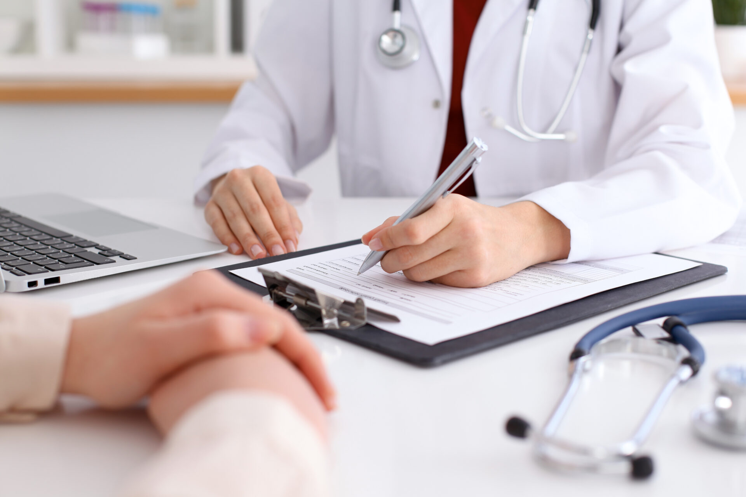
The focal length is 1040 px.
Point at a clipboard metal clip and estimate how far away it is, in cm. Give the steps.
Location: (318, 304)
Endpoints: (259, 270), (398, 321)
Apparent size = sqrt((398 - 259)^2 + (321 - 270)^2) = 148 px
Real size ≈ 9.1 cm
Depth = focal length * real size / apparent size = 1040 * 9.1 / 148 = 63.9 cm
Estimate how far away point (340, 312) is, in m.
0.643
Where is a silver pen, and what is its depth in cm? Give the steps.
Location: (438, 190)
Endpoints: (357, 273), (483, 142)
Apparent size = sqrt((483 - 357)^2 + (273 - 142)^2) = 182 px
Real size ≈ 11.9 cm
Depth = focal length * real size / apparent size = 1040 * 11.9 / 182 = 68.0 cm
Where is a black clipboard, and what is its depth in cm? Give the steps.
Location: (493, 333)
Endpoints: (217, 270), (724, 270)
Apparent size = 724 - 217 = 507 px
Real size ≈ 30.6 cm
Depth = focal length * real size / apparent size = 1040 * 30.6 / 507 = 62.8 cm
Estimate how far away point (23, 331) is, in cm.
52.3
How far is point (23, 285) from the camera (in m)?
0.705
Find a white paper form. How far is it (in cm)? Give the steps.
Location: (462, 304)
Endpoints: (231, 271), (698, 264)
Apparent size = sqrt((698 - 231)^2 + (271 - 264)^2) = 467 px
Real size ≈ 31.6 cm
Depth = focal length * real size / apparent size = 1040 * 31.6 / 467 = 70.4 cm
